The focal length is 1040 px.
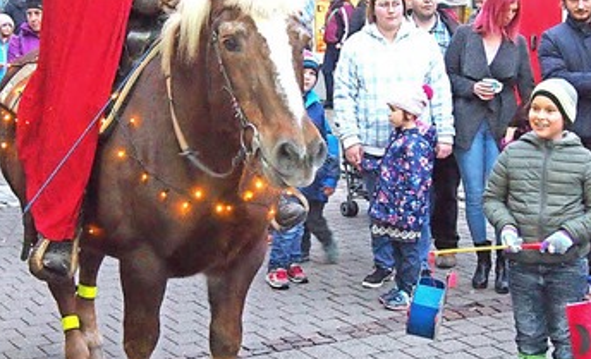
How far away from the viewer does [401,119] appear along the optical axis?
6863 mm

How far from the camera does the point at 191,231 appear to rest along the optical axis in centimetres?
454

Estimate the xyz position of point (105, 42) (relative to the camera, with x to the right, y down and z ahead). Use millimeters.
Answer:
(-876, -635, 4806)

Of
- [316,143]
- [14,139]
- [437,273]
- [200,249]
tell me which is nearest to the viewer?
[316,143]

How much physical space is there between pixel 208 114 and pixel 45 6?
3.91ft

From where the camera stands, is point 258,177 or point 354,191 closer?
point 258,177

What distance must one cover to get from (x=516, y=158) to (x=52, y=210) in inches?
88.2

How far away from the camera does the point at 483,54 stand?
293 inches

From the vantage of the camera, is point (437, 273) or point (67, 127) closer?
point (67, 127)

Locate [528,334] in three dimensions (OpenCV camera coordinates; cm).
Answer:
(113, 75, 507)

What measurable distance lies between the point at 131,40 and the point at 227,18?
40.0 inches

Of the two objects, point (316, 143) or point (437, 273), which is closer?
point (316, 143)

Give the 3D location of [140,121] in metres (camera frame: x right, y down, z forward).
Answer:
(-0.69, -0.26, 4.66)

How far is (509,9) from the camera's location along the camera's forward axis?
734 centimetres

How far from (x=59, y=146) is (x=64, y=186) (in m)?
0.18

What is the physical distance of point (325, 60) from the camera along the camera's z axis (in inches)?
649

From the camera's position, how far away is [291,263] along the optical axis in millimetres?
7761

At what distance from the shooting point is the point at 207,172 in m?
4.43

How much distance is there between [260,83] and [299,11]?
0.38m

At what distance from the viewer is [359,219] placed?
395 inches

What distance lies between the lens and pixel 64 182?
15.7 ft

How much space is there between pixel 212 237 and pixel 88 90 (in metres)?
0.90

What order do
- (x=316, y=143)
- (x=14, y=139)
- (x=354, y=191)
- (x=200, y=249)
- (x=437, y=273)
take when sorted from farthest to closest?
(x=354, y=191), (x=437, y=273), (x=14, y=139), (x=200, y=249), (x=316, y=143)
